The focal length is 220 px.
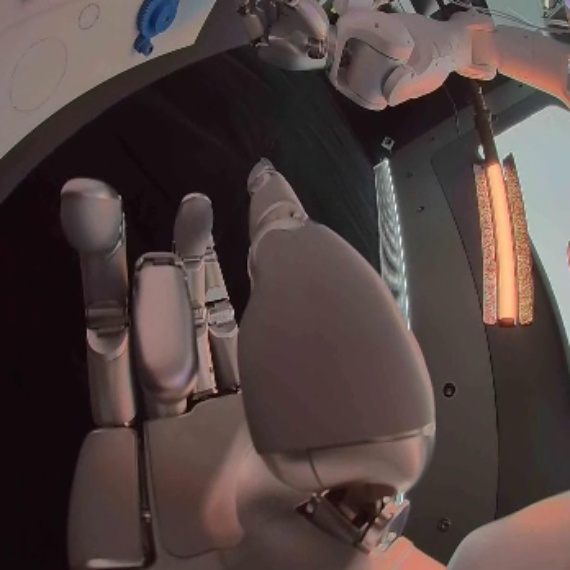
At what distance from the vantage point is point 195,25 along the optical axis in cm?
24.9

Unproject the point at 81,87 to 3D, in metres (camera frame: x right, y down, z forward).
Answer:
(-0.226, -0.178, 0.136)

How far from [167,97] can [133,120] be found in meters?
0.105

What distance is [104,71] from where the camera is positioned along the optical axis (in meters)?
0.152

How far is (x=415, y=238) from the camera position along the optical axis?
5.589 feet

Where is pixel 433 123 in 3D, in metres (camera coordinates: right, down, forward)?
(1.902, -1.534, 2.124)

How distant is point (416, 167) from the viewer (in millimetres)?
2063

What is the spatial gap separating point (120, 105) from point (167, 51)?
0.361ft

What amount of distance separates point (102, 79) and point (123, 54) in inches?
1.48

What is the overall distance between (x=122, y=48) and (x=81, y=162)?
0.460 ft

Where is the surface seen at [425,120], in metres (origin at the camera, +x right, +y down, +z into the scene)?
(1.802, -1.573, 2.153)

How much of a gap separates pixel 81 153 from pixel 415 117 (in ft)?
10.350

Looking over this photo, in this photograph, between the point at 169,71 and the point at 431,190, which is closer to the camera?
the point at 169,71

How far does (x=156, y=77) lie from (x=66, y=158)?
222 millimetres

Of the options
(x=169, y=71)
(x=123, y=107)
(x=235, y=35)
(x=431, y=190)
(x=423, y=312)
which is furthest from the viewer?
(x=431, y=190)

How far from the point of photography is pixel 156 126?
12.86 inches

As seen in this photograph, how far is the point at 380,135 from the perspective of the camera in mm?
2393

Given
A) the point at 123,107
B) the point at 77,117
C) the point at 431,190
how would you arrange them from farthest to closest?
the point at 431,190 > the point at 123,107 > the point at 77,117

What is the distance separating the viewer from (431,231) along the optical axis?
160.6 cm

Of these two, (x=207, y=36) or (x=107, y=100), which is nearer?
(x=107, y=100)

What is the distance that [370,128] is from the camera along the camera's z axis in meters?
2.384

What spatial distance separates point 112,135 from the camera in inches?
9.44

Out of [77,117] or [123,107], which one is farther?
[123,107]
